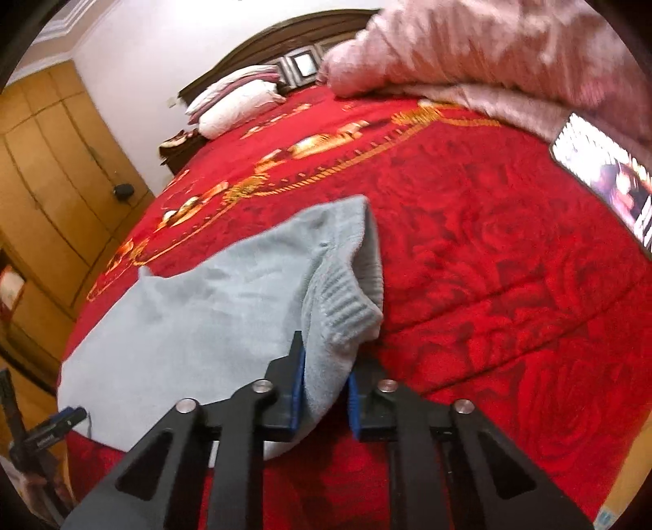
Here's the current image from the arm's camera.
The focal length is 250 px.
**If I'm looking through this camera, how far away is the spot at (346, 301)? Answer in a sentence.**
I'd estimate 9cm.

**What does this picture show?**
It shows black gripper jaws holding a light grey piece of clothing above a bed with a red cover in a bedroom.

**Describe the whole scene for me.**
A bed with a red patterned cover fills most of the view, and a pale grey knitted garment is held up over it by dark gripper jaws. Pillows are stacked near the dark headboard, a pink bunched-up blanket lies at the upper right, and a phone with a lit screen is at the right edge. A wooden cupboard stands on the left against a white wall.

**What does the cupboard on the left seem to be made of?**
It seems to be made of wood.

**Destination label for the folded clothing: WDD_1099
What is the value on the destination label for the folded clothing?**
The destination label value is WDD_1099.

